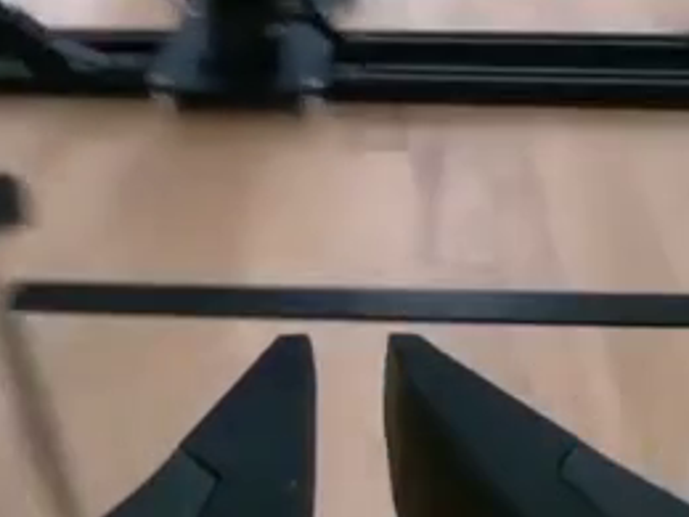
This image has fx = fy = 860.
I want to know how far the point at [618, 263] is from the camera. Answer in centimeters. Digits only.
47.5

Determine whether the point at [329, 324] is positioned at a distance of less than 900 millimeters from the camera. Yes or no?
yes

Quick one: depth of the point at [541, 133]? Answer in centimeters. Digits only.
56.9

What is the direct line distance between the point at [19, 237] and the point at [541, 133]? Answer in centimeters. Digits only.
33.5

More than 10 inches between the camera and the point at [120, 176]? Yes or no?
yes

